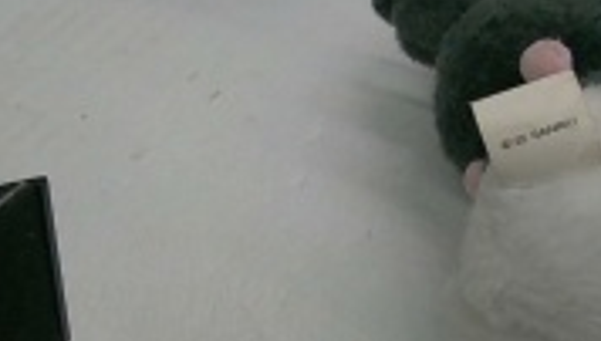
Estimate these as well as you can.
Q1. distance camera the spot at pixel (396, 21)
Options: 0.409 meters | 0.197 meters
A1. 0.197 meters

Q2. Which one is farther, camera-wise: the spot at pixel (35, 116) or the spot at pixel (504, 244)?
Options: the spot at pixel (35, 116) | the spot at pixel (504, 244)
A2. the spot at pixel (35, 116)

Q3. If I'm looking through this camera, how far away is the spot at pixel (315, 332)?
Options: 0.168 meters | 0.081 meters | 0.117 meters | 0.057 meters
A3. 0.168 meters

